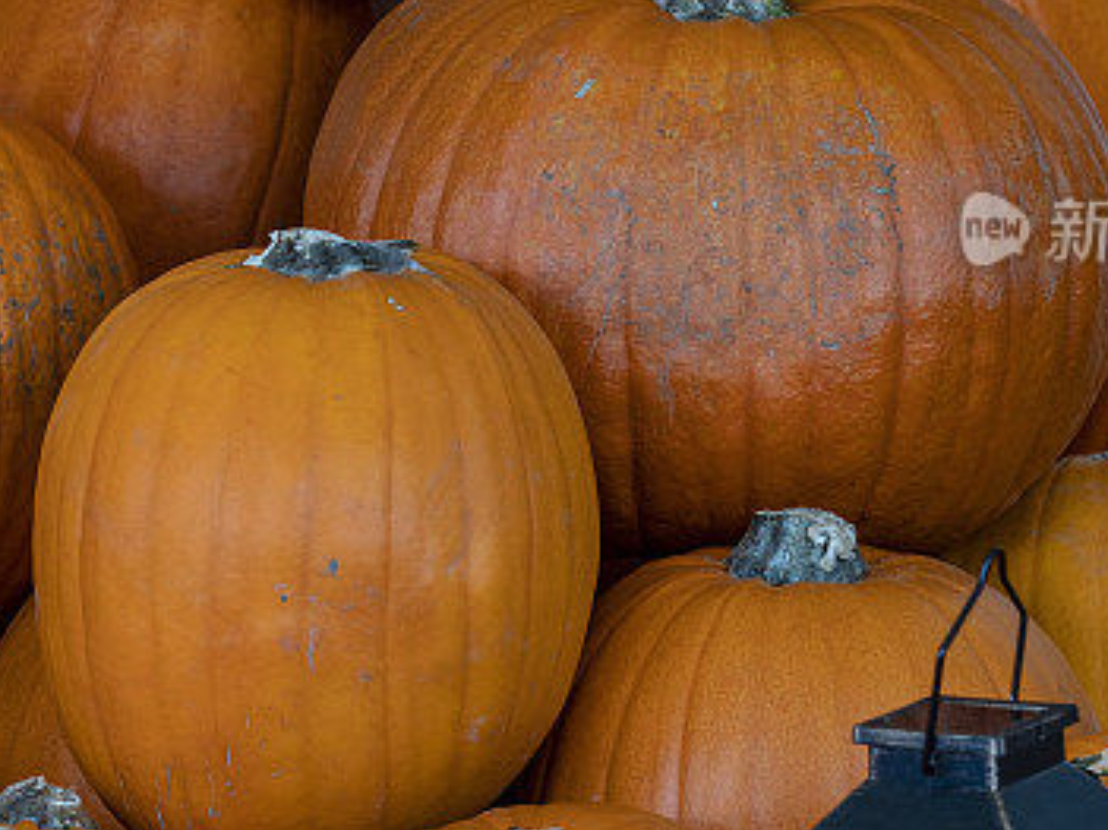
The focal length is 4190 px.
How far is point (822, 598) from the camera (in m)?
1.774
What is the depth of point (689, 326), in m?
1.843
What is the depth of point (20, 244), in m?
1.953
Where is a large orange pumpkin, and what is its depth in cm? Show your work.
Position in the image: (749, 216)
Endpoints: (364, 45), (1096, 380)
Apparent size = √((1096 - 364)² + (380 - 45)²) = 805 px
Actual size ≈ 35.9 cm
Distance from the camera = focal length · actual size / apparent size = 4190 · 35.9 / 805 = 186.9 cm
